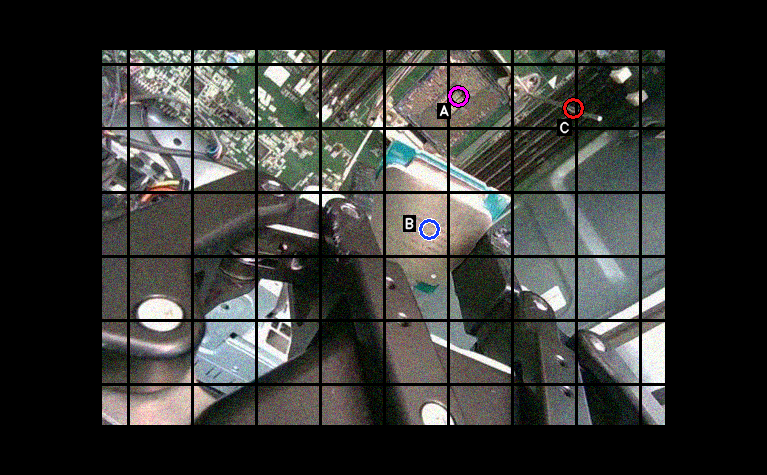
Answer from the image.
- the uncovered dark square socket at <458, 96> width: 0.057 meters
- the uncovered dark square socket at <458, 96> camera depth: 0.279 meters
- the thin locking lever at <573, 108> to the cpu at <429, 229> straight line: 0.198 meters
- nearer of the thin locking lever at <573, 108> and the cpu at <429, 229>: the cpu
